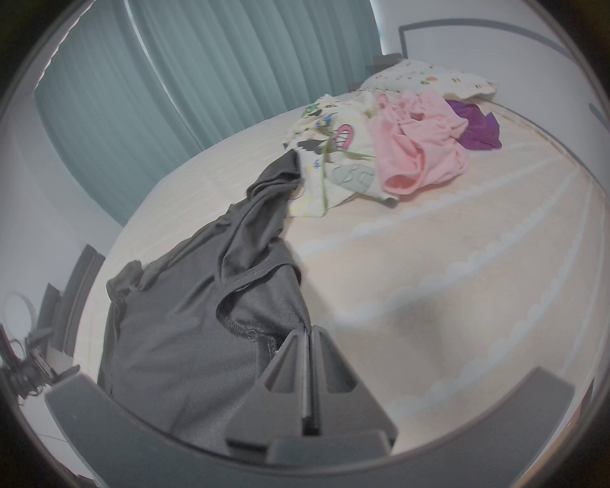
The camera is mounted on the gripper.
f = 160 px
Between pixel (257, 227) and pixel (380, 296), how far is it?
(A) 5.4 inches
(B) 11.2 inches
A
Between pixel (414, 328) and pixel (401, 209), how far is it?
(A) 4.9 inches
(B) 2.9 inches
A
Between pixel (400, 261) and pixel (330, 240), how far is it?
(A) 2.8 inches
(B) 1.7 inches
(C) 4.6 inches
A
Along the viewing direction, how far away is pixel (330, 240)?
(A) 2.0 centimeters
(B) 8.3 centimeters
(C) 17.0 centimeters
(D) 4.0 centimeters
C
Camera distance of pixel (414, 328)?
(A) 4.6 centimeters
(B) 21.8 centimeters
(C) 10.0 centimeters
C
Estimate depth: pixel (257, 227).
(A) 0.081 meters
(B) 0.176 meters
B
